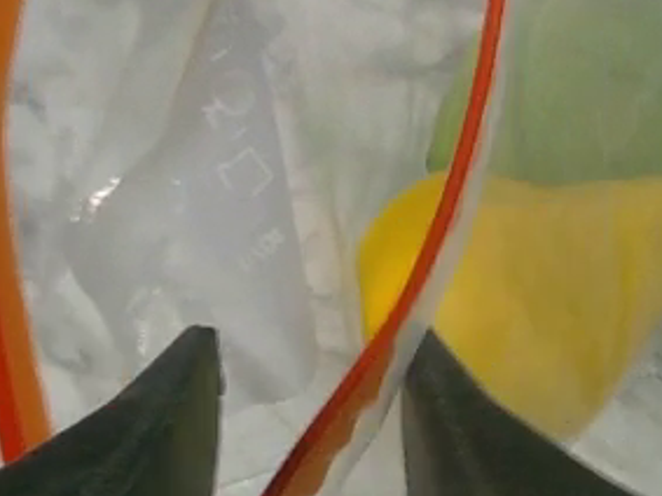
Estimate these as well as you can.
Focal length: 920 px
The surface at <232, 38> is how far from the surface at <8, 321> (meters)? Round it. The distance is about 0.31 m.
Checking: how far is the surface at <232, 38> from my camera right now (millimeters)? It's roughly 447 mm from the lens.
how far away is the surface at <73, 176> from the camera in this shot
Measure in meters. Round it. Estimated at 0.53 m.
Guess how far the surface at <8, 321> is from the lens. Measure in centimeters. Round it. 16 cm from the camera.
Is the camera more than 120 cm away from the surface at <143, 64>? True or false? false
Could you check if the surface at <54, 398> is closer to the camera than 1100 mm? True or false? true
